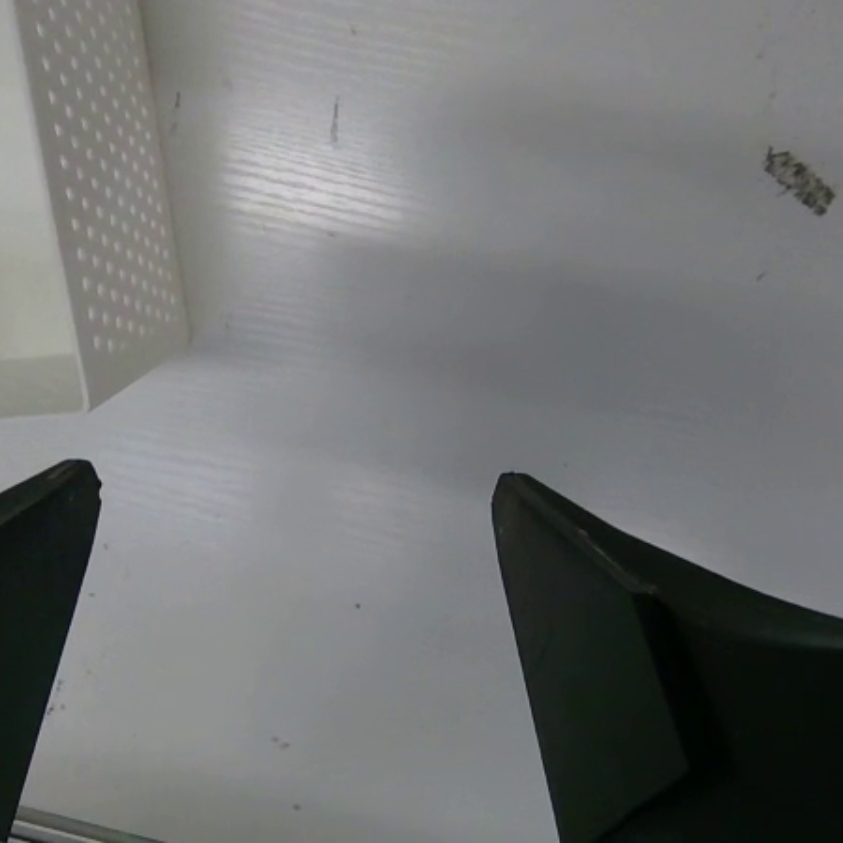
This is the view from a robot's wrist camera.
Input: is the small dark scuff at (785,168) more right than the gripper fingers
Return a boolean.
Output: True
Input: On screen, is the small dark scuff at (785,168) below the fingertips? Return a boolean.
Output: False.
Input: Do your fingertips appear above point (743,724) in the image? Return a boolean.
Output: True.
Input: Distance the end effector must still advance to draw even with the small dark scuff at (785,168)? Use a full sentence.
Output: Looking down the gripper's axis, the fingertips are behind the small dark scuff at (785,168) by 15.7cm.
